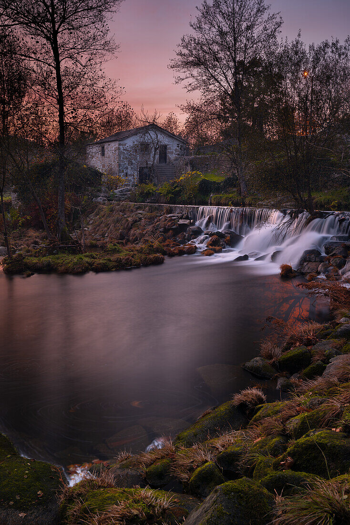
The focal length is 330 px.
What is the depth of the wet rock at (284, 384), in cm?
591.0
